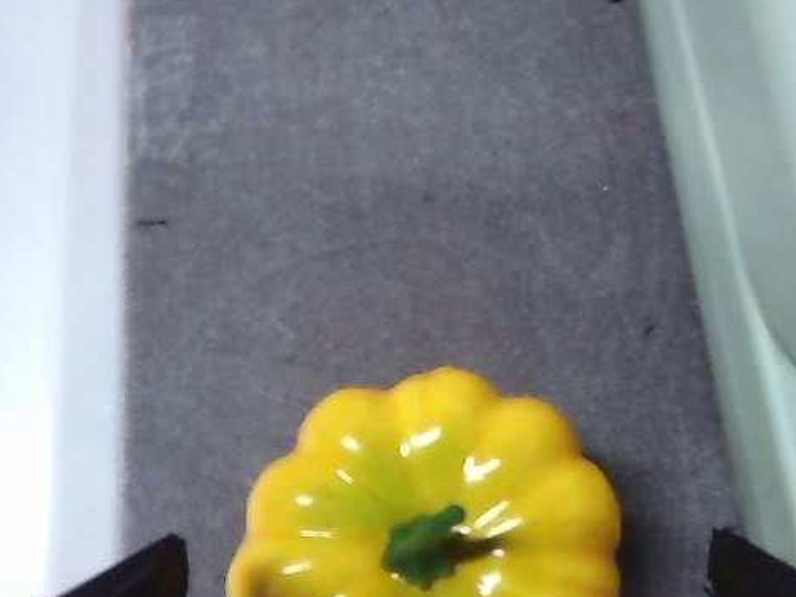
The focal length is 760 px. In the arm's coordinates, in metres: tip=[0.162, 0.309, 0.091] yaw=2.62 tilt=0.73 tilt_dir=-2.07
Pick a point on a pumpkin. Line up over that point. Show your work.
Pumpkin: at (426, 564)
Going straight down, the gripper lands at: (454, 566)
Gap right in the picture ≈ -0.004 m
Gap up in the picture ≈ 0.000 m
Picture right, in the arm's axes = (cos(yaw), sin(yaw)) = (cos(2.62), sin(2.62)) = (-0.867, 0.498)
Picture up, in the arm's axes = (-sin(yaw), cos(yaw)) = (-0.498, -0.867)
Move = gap right × picture right + gap up × picture up = -0.004 × (-0.867, 0.498) + 0.000 × (-0.498, -0.867) = (0.003, -0.002) m
New position = tip + move = (0.162, 0.309) + (0.003, -0.002) = (0.165, 0.307) m
Length of the move = √(0.003² + (-0.002)²) = 0.004 m
Already lined up (within 0.02 m)? 0.004 < 0.02, so yes
